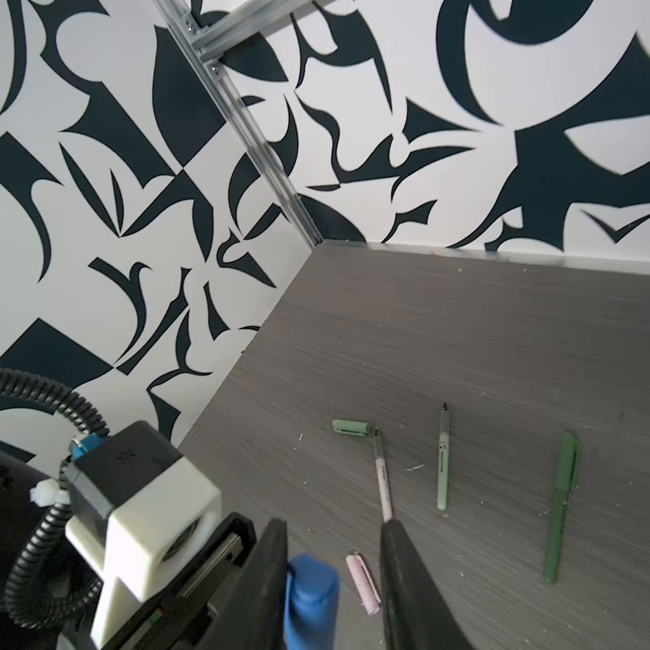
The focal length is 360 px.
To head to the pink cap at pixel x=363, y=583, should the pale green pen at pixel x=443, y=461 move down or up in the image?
down
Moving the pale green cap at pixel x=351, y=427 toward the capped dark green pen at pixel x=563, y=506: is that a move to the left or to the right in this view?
right
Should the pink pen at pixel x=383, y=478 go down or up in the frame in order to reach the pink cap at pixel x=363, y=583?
down
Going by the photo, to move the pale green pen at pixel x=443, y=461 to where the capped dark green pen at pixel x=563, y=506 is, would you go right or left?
right
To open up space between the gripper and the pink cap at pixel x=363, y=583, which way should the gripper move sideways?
left
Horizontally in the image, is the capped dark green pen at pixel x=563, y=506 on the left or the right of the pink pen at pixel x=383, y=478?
right
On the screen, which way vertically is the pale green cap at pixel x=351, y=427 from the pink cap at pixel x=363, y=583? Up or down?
up
